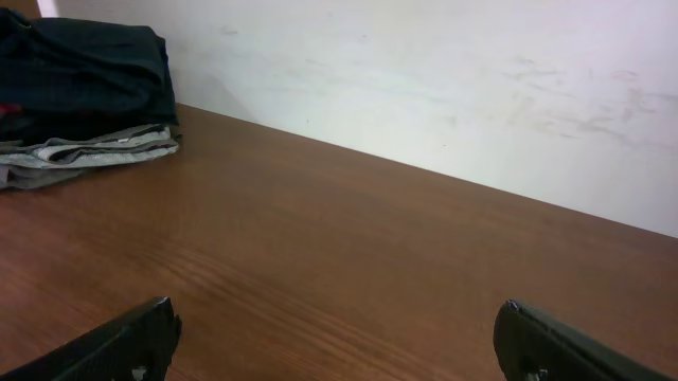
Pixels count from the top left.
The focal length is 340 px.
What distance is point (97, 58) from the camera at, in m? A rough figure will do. 0.45
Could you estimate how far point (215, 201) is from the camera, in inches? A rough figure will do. 18
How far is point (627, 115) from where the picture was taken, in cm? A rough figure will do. 48
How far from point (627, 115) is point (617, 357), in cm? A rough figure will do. 57
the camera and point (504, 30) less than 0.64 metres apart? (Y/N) Y
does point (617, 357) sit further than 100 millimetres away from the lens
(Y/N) N
